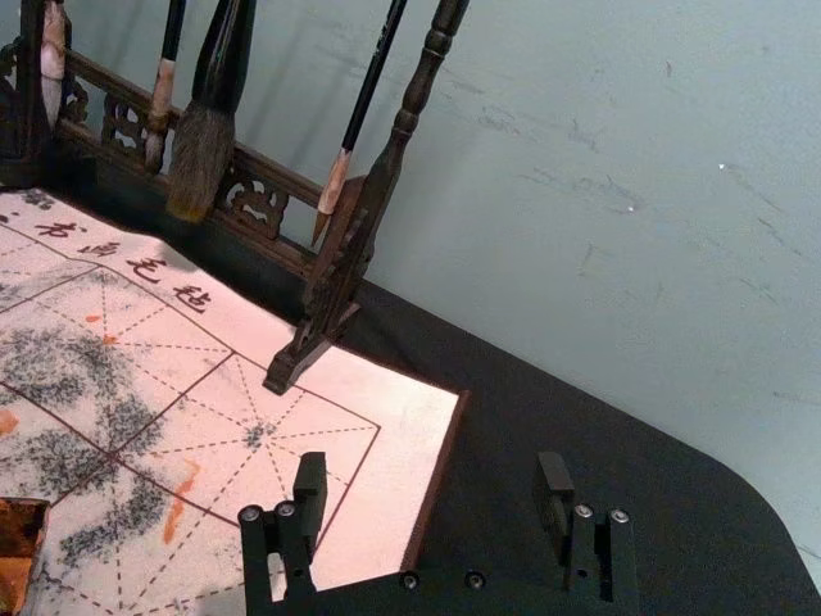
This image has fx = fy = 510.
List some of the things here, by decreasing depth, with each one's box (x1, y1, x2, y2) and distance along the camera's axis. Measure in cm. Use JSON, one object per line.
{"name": "dark wooden brush stand", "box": [0, 0, 470, 394], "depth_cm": 31.5}
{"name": "calligraphy brush", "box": [41, 0, 67, 130], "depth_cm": 30.1}
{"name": "calligraphy brush", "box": [145, 0, 186, 175], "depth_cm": 30.1}
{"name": "calligraphy brush", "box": [167, 0, 257, 222], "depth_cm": 27.7}
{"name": "white calligraphy practice mat", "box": [0, 190, 461, 616], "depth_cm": 25.1}

